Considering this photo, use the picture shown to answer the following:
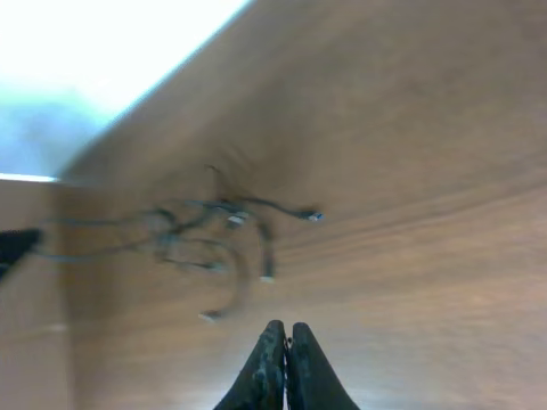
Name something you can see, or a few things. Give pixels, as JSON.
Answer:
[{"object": "cables", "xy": [235, 210]}]

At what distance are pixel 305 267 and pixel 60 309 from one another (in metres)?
0.84

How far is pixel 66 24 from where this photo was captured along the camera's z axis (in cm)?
57.2

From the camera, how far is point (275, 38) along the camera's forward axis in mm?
547

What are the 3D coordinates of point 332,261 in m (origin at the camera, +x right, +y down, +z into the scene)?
(0.076, 0.072, 0.472)

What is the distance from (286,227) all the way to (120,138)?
0.52m

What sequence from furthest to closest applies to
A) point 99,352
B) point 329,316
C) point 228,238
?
point 99,352, point 228,238, point 329,316

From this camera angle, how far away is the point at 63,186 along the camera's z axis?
1060 mm

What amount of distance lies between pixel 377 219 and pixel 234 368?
13.36 inches

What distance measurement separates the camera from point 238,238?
58.6 centimetres

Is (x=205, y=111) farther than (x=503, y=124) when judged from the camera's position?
Yes

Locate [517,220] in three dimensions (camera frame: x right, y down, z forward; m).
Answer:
(0.232, 0.015, 0.338)

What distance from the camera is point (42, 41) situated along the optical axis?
0.60 metres

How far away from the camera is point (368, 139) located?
0.44 metres

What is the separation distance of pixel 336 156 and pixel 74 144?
734 mm

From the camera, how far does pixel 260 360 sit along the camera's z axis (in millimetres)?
71

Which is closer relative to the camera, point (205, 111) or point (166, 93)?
point (205, 111)

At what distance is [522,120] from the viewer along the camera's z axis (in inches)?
13.26
